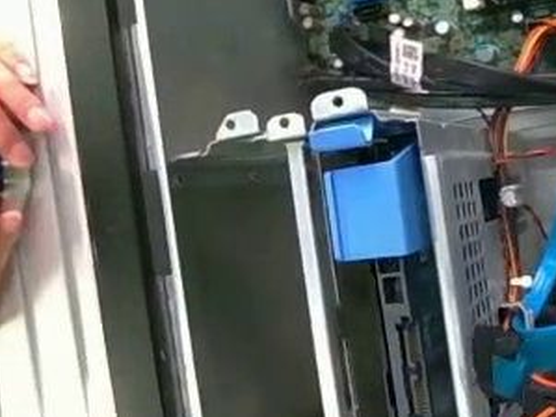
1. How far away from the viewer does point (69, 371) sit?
493 mm
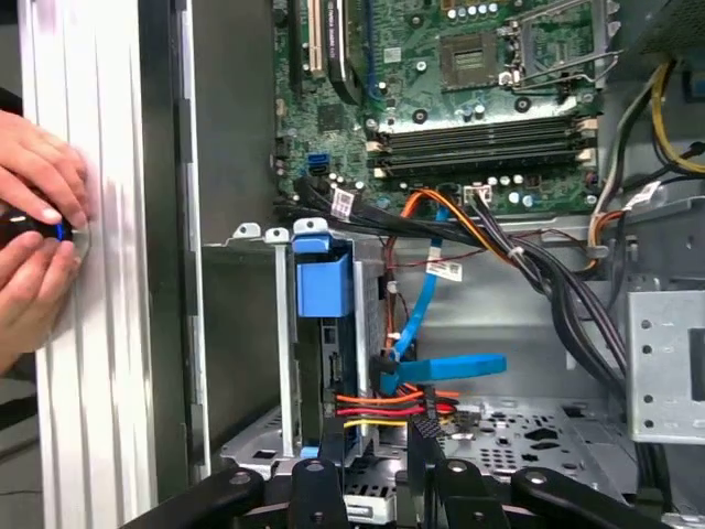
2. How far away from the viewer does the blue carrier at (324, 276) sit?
213 mm
